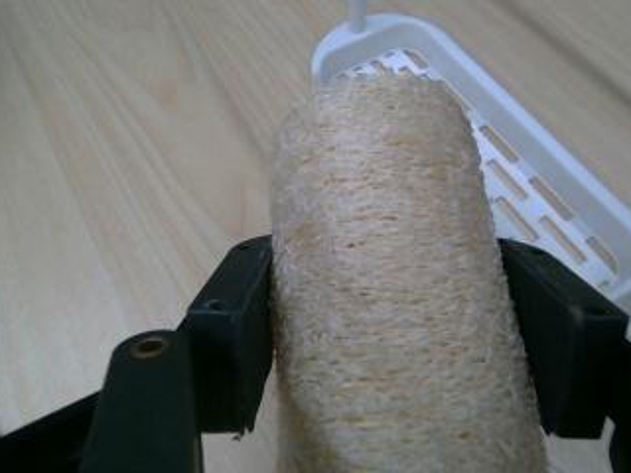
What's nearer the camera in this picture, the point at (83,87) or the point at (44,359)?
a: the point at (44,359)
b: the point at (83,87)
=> a
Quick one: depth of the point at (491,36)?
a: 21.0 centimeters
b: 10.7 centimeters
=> a
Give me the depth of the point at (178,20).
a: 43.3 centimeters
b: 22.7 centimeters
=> b
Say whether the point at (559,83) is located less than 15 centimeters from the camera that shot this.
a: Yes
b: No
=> b
